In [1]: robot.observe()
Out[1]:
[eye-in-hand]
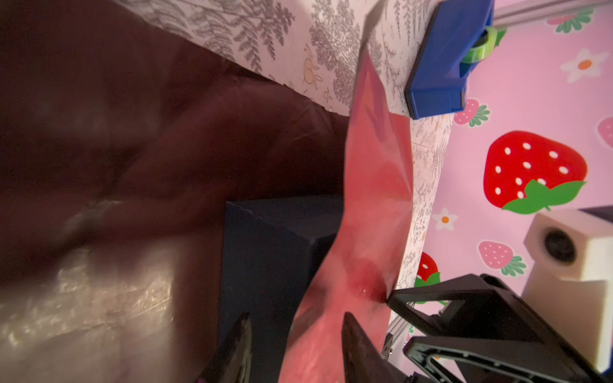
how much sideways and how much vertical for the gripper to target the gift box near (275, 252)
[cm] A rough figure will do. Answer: left by 1 cm; up by 2 cm
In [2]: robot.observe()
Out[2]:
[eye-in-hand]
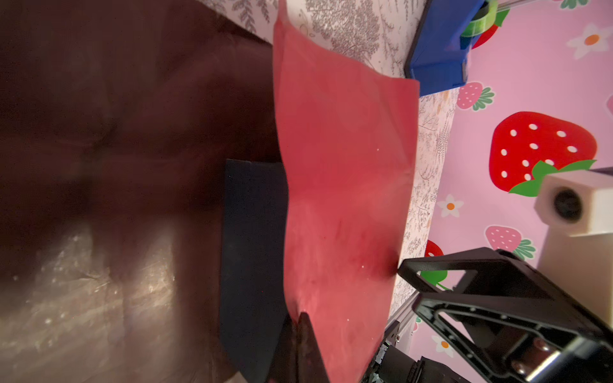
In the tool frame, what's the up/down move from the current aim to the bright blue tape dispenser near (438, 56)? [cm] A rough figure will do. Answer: up by 12 cm
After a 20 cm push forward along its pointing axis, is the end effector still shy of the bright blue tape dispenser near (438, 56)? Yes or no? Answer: yes
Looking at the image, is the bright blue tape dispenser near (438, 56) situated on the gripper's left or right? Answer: right
